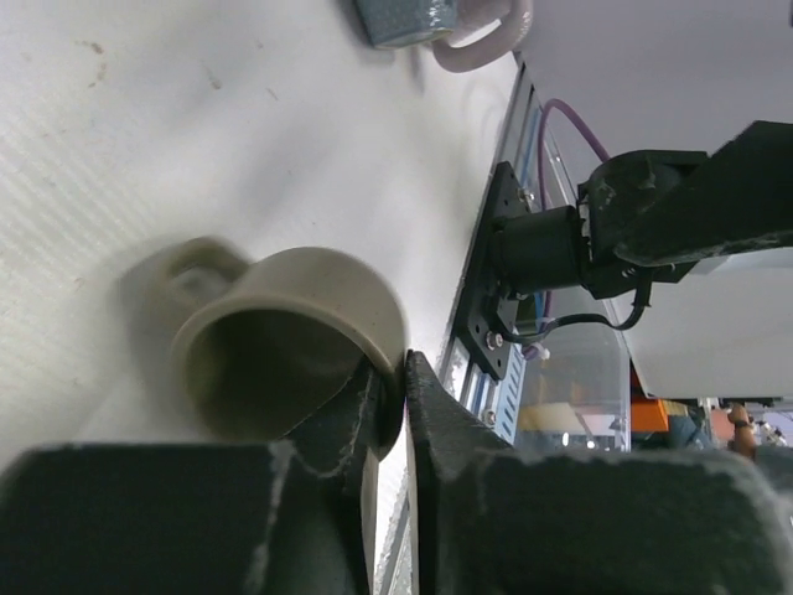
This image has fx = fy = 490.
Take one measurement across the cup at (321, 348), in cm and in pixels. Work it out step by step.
True span ≈ 6.1 cm
Edges: (176, 335), (404, 356)
Apparent span = √((404 - 176)² + (356 - 335)²) = 229 px
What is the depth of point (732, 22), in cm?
48.2
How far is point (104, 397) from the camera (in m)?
0.13
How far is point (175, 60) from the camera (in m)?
0.17
